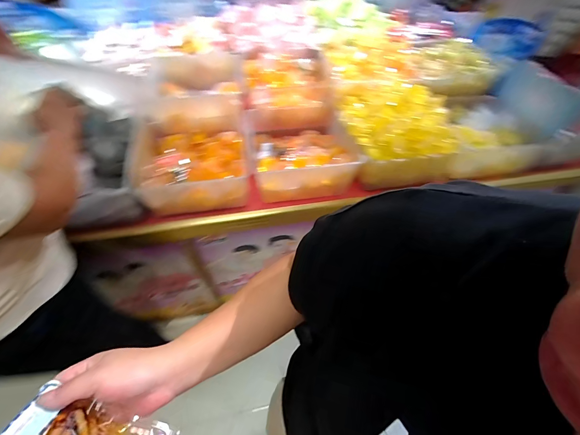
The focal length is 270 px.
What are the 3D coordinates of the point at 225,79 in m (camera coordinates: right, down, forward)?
(-0.238, -0.507, 0.991)

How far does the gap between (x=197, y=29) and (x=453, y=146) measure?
3.595 feet

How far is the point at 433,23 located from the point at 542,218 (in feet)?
4.586

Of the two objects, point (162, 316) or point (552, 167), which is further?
point (162, 316)

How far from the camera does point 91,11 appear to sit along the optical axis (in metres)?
1.081

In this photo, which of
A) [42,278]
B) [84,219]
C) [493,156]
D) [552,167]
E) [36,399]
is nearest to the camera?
[36,399]

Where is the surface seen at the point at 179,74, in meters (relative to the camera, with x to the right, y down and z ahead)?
(-0.405, -0.526, 0.996)

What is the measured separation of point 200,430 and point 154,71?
51.73 inches

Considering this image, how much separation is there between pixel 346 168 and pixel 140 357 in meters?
0.619

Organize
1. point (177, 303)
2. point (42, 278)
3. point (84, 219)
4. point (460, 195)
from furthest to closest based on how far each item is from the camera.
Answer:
point (177, 303) → point (84, 219) → point (42, 278) → point (460, 195)

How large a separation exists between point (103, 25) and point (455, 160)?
4.632 feet

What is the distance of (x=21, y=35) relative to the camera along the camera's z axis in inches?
39.02

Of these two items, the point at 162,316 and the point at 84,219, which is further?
the point at 162,316

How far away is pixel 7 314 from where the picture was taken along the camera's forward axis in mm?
473

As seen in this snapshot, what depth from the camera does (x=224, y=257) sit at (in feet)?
3.211

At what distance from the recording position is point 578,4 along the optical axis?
168.0 cm

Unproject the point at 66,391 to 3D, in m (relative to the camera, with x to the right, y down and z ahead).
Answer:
(-0.195, 0.152, 0.236)

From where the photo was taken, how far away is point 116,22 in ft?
3.600

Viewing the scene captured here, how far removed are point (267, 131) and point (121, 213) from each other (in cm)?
52.1

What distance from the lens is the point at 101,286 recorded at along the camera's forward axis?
0.945 meters

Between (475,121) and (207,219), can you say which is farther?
(475,121)

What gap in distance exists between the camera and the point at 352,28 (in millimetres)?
1082

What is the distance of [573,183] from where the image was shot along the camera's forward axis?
888mm
